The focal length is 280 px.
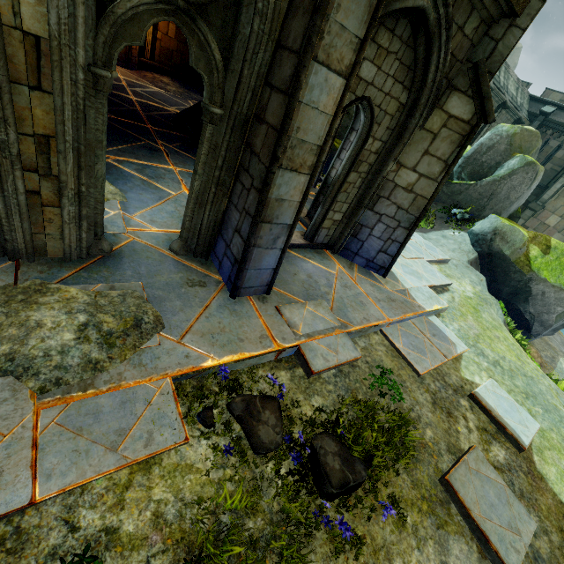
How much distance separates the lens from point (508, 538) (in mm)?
3324

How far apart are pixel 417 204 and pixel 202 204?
14.4ft

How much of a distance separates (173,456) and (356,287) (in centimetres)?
458

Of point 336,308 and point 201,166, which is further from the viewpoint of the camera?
point 336,308

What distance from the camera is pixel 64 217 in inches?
127

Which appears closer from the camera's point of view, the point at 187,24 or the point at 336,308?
the point at 187,24

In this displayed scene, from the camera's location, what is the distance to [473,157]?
13.3 m

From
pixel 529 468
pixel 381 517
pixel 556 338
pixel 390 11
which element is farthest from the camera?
pixel 556 338

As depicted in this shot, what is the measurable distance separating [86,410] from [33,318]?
3.54ft

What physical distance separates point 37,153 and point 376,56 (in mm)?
4522

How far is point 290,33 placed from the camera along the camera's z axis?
2932 mm

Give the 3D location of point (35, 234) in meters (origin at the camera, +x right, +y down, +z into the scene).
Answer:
(-2.88, -0.55, 3.29)

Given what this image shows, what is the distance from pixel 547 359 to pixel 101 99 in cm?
2296

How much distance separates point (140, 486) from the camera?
2283 mm

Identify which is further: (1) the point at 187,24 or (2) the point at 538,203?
(2) the point at 538,203

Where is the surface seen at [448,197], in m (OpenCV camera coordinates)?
(8.12, -4.09, 13.71)

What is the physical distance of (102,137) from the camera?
3.06 metres

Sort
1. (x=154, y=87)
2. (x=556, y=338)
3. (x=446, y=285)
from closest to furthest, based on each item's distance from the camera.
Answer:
(x=446, y=285)
(x=154, y=87)
(x=556, y=338)

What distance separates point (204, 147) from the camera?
144 inches

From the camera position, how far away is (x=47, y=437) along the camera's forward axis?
7.42 feet

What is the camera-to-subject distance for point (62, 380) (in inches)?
102

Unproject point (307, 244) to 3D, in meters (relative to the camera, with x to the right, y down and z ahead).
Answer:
(0.59, -0.84, 6.35)

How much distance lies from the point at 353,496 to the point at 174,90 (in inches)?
633
